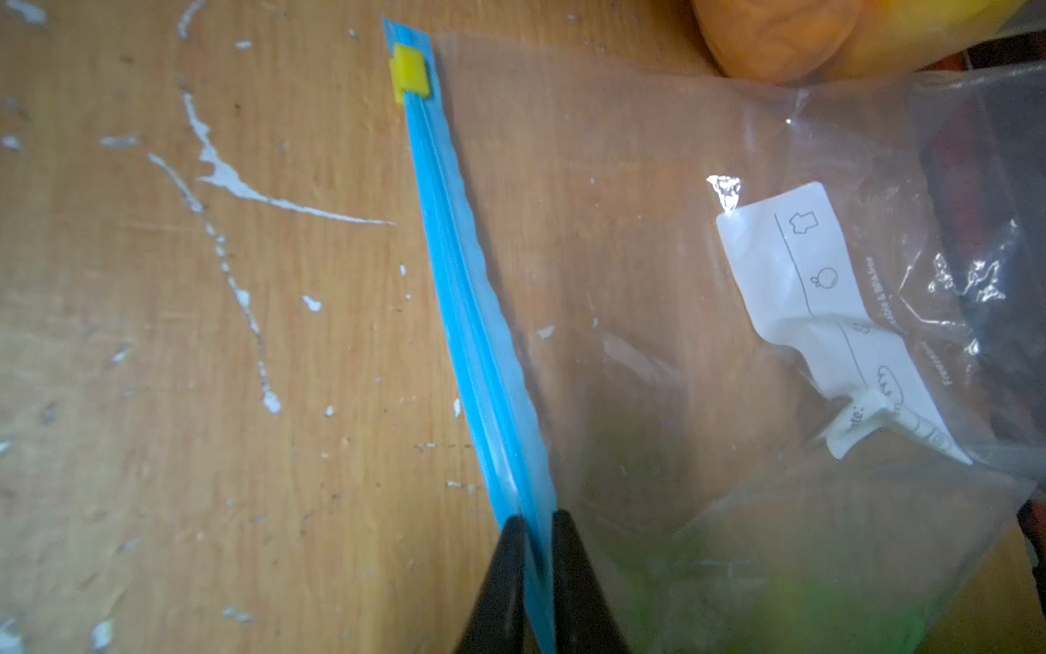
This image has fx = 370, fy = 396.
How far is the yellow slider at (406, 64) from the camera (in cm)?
12.1
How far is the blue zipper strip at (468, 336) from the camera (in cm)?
11.3
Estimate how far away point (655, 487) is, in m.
0.129
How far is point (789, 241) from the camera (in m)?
0.164
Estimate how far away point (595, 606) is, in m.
0.066
